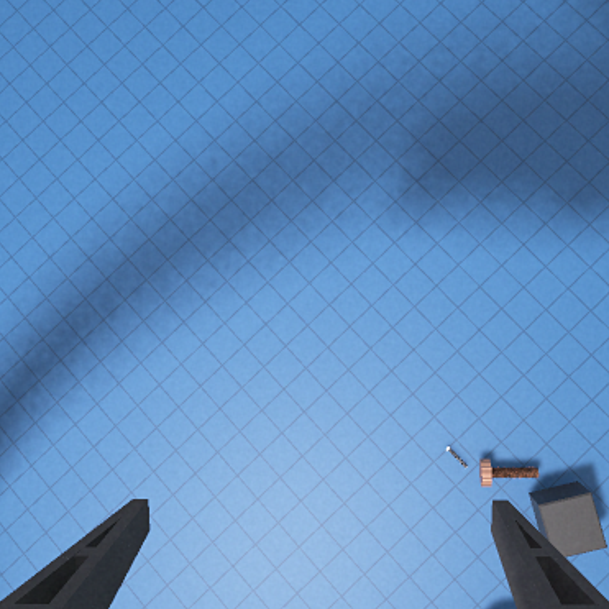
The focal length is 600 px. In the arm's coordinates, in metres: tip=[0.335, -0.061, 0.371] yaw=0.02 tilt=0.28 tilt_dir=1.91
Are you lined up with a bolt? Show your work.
Bolt: at (496, 473)
Where the gripper would land: (376, 410)
Error right in the picture ≈ 0.087 m
Error up in the picture ≈ -0.042 m
Picture right, in the arm's axes = (cos(yaw), sin(yaw)) = (cos(0.02), sin(0.02)) = (1.000, 0.020)
Picture up, in the arm's axes = (-sin(yaw), cos(yaw)) = (-0.020, 1.000)
Move = error right * picture right + error up * picture up = 0.087 * (1.000, 0.020) + (-0.042) * (-0.020, 1.000) = (0.088, -0.040) m
Target = tip + move = (0.335, -0.061) + (0.088, -0.040) = (0.423, -0.101) m
Distance to move = sqrt(0.088^2 + (-0.040)^2) = 0.097 m
Lined up (within 0.02 m)? 0.097 >= 0.02, so no
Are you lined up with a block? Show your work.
Block: at (568, 519)
Where the gripper would land: (376, 410)
Error right in the picture ≈ 0.132 m
Error up in the picture ≈ -0.066 m
Picture right, in the arm's axes = (cos(yaw), sin(yaw)) = (cos(0.02), sin(0.02)) = (1.000, 0.020)
Picture up, in the arm's axes = (-sin(yaw), cos(yaw)) = (-0.020, 1.000)
Move = error right * picture right + error up * picture up = 0.132 * (1.000, 0.020) + (-0.066) * (-0.020, 1.000) = (0.133, -0.063) m
Target = tip + move = (0.335, -0.061) + (0.133, -0.063) = (0.468, -0.124) m
Distance to move = sqrt(0.133^2 + (-0.063)^2) = 0.147 m
Lined up (within 0.02 m)? 0.147 >= 0.02, so no
